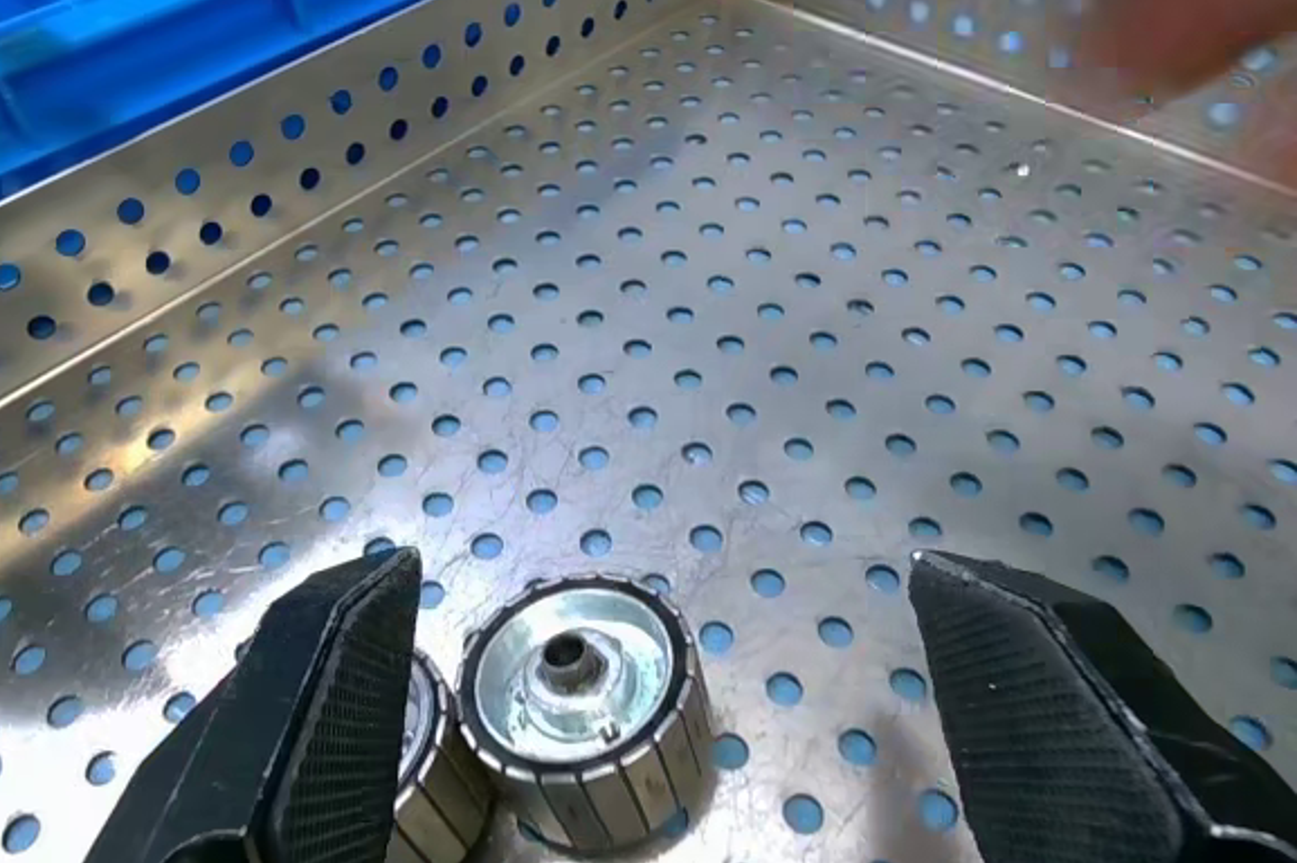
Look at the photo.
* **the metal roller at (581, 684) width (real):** 3.4 centimetres
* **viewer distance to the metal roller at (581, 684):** 12.8 centimetres
